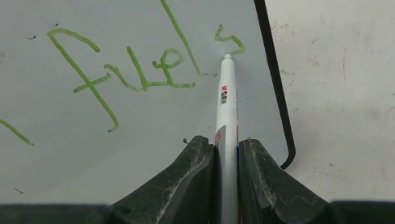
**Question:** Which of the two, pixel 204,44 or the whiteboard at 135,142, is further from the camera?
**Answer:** The whiteboard at 135,142.

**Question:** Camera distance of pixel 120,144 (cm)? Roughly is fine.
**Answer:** Approximately 23cm.

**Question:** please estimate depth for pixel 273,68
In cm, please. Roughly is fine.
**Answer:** Approximately 22cm.

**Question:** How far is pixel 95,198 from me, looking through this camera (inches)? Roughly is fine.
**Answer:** Approximately 11in.

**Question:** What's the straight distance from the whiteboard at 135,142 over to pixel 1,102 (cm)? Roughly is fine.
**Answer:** Approximately 8cm.

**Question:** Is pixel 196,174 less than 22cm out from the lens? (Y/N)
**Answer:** Y.

